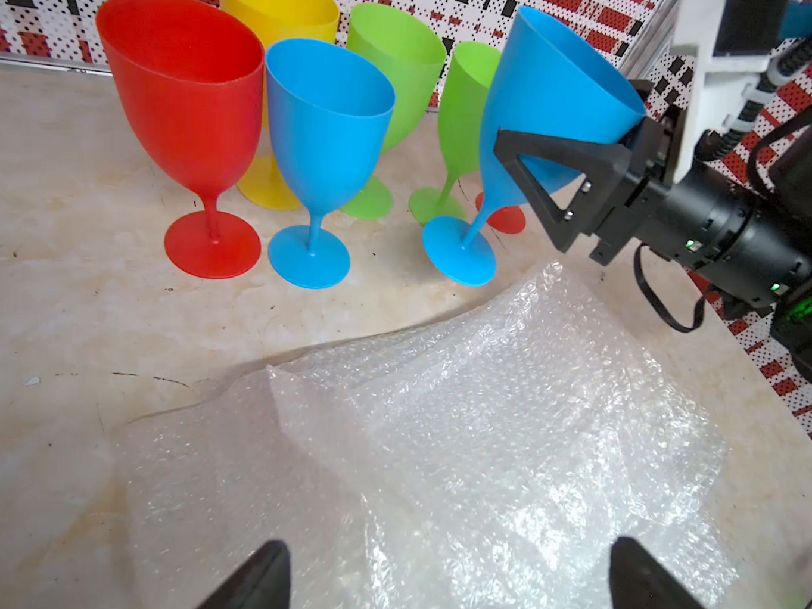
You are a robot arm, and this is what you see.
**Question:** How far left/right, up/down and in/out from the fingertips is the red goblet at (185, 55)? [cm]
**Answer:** left by 17.3; up by 12.2; forward by 25.1

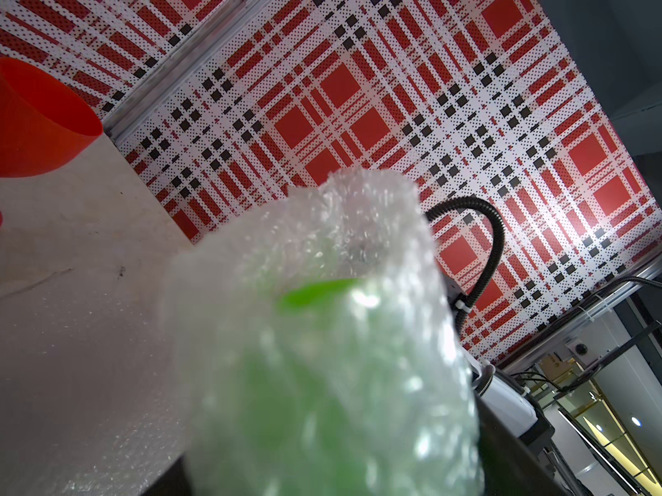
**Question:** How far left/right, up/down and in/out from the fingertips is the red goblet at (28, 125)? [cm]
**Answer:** left by 29.8; up by 6.5; forward by 21.1

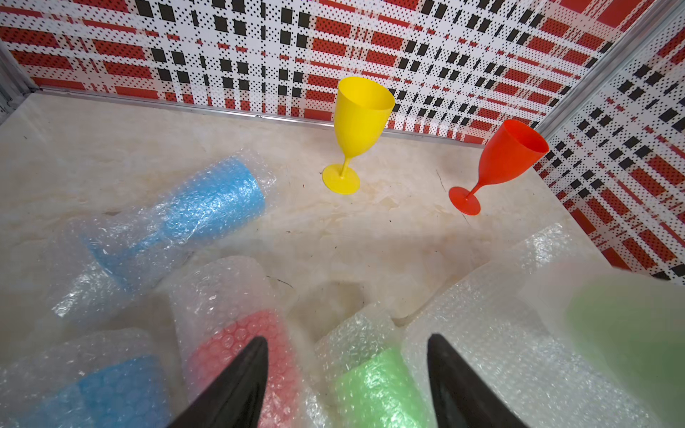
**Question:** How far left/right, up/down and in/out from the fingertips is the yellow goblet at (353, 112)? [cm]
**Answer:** right by 1.0; up by 5.4; forward by 28.8

